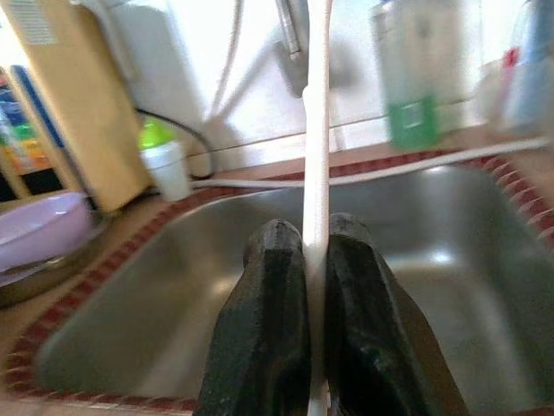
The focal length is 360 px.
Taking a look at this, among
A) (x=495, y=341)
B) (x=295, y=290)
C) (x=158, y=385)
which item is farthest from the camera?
(x=158, y=385)

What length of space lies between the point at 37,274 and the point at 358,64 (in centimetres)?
44.5

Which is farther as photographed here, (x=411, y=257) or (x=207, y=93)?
(x=207, y=93)

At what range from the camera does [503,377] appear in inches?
12.27

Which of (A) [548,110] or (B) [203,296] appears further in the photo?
(B) [203,296]

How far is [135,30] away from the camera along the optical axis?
0.528 m

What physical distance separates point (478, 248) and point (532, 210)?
4.94 inches

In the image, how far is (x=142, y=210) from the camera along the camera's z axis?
0.518m

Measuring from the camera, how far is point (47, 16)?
0.427m

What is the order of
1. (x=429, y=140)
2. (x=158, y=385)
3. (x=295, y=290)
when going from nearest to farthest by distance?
(x=295, y=290), (x=158, y=385), (x=429, y=140)

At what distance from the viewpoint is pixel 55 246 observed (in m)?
0.365

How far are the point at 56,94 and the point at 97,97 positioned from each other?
0.064 meters

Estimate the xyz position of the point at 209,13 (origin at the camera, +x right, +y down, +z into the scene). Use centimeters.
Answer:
(-9.4, -26.9, 49.3)

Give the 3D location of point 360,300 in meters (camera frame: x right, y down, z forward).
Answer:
(0.015, 0.016, 0.063)

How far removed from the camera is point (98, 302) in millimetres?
367

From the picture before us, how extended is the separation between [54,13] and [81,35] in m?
0.040

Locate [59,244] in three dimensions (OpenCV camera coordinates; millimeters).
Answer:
(-224, 37, 368)

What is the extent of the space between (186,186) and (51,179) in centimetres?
17.3

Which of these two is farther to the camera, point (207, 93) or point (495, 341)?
point (207, 93)

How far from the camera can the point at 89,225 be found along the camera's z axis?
0.407 m

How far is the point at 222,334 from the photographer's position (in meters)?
0.062

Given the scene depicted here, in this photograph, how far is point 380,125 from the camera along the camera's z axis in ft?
1.639

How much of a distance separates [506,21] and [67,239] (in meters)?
0.553
